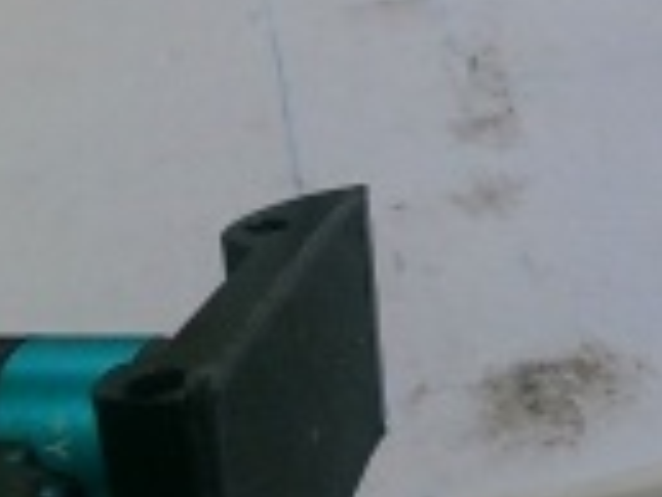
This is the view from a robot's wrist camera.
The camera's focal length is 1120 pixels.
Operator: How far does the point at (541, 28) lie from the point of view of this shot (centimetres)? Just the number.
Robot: 35.4
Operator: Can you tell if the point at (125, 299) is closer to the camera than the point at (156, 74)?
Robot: Yes.
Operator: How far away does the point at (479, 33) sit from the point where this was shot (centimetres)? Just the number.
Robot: 36.1
